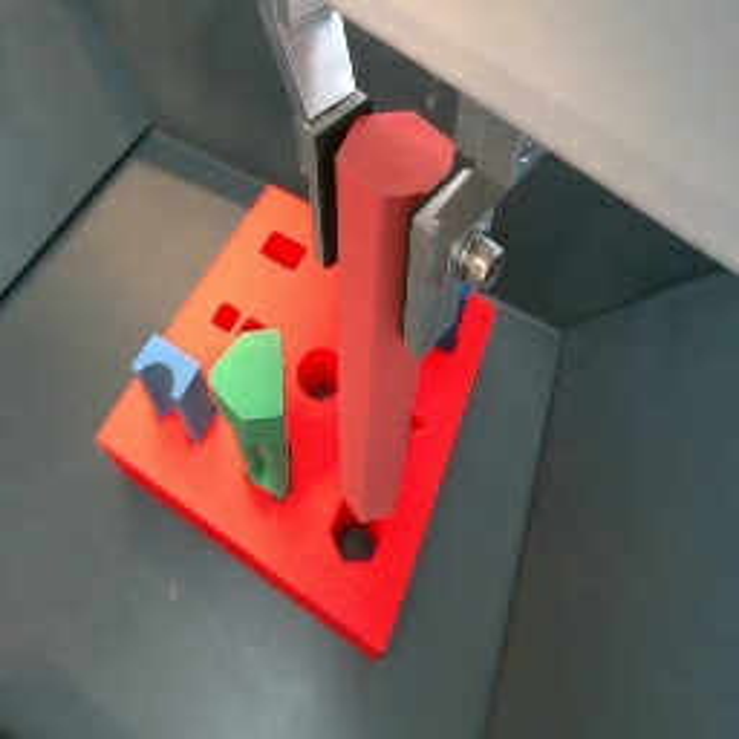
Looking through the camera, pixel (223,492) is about 31 centimetres away.
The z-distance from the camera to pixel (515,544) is 36 centimetres.
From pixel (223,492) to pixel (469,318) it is 22 centimetres.
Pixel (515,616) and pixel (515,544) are 4 centimetres apart.
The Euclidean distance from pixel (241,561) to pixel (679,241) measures 40 centimetres.
